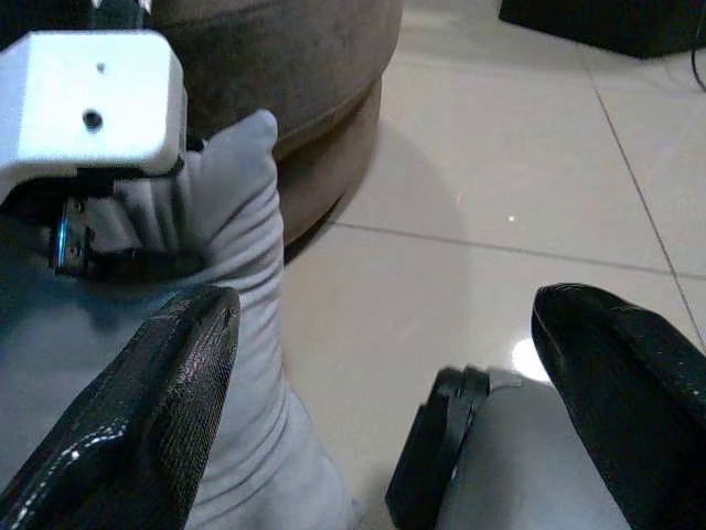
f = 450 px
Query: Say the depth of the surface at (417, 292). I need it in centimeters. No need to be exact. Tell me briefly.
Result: Looks like 57 cm.
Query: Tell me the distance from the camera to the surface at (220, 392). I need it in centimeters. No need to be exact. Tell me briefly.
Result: 9 cm, roughly.
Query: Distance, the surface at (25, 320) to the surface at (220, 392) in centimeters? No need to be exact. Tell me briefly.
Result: Looks like 17 cm.
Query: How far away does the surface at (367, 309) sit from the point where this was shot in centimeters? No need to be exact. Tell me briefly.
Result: It's about 55 cm away.
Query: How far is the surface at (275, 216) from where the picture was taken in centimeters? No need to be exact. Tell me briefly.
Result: 27 cm.
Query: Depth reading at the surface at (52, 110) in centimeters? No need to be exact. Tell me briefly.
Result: Close to 14 cm.
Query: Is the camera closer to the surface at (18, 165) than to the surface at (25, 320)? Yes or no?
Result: yes
